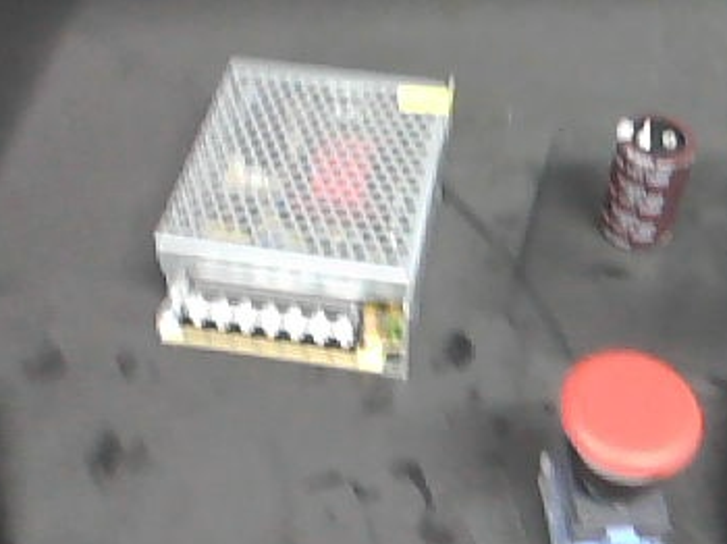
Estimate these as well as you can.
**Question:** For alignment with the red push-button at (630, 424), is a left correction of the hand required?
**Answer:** No

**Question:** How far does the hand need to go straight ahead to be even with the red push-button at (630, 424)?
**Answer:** Approx. 13.7cm

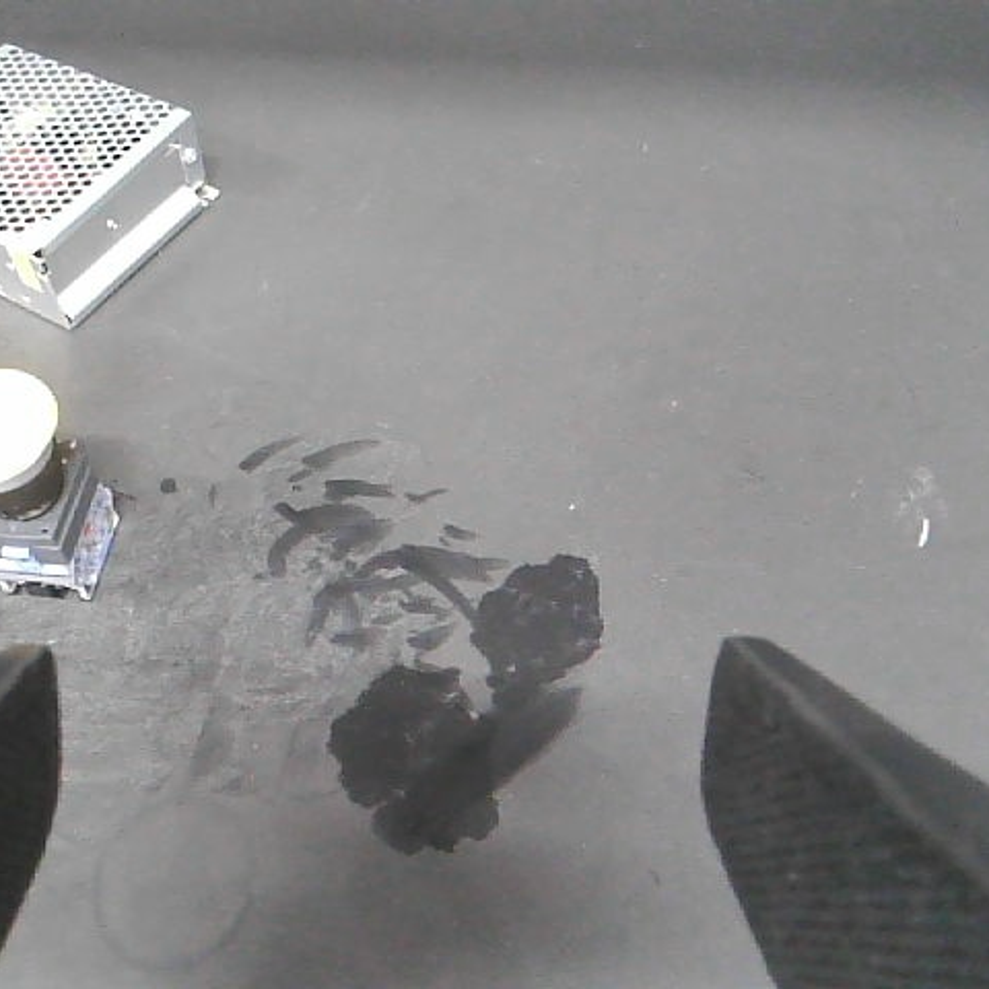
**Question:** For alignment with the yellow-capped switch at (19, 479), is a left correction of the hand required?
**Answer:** Yes

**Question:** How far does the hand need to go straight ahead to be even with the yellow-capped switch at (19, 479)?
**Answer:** Approx. 16.8cm

